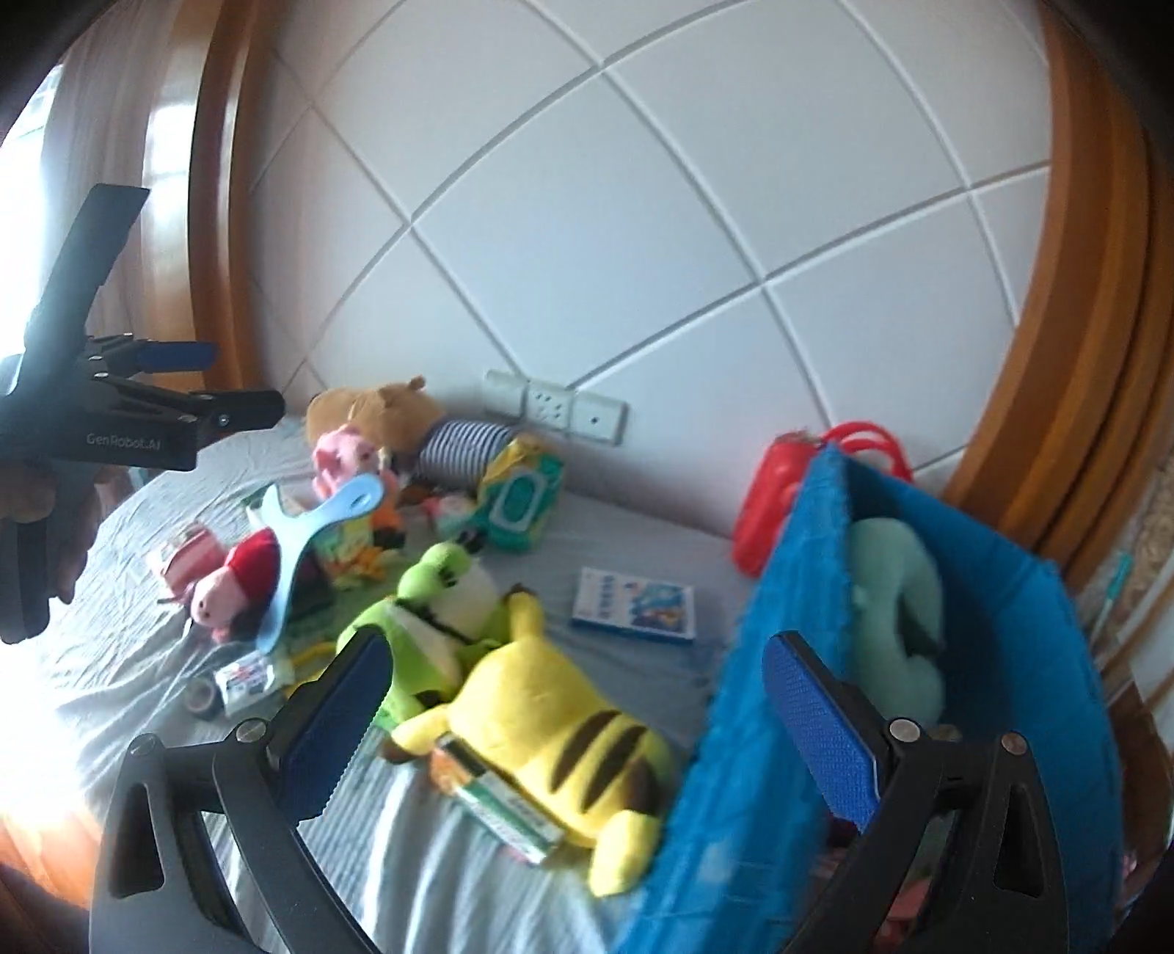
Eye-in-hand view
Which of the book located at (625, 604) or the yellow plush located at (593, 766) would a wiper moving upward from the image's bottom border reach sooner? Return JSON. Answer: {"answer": "the yellow plush"}
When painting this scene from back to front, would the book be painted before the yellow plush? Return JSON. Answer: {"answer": "yes"}
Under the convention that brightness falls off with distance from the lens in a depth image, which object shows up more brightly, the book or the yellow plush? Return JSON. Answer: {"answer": "the yellow plush"}
